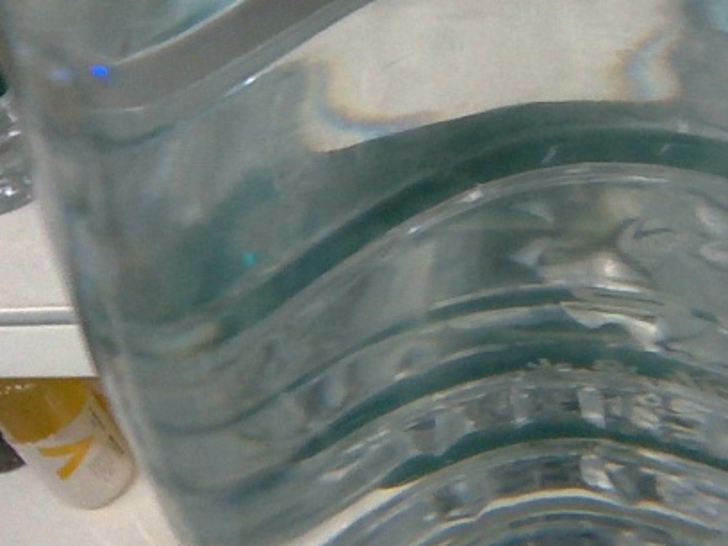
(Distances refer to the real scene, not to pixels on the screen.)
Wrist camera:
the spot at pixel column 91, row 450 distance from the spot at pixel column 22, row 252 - 25 centimetres
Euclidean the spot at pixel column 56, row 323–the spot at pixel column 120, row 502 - 34 centimetres
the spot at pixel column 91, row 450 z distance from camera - 61 centimetres
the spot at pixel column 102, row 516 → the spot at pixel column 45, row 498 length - 7 centimetres
